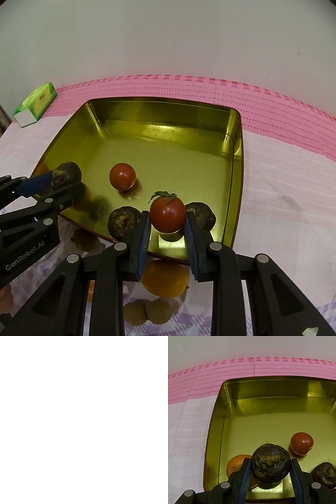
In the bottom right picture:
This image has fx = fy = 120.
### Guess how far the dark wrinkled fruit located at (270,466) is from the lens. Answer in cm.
10.2 cm, roughly.

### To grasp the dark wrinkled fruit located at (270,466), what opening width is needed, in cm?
Best guess: 3.6 cm.

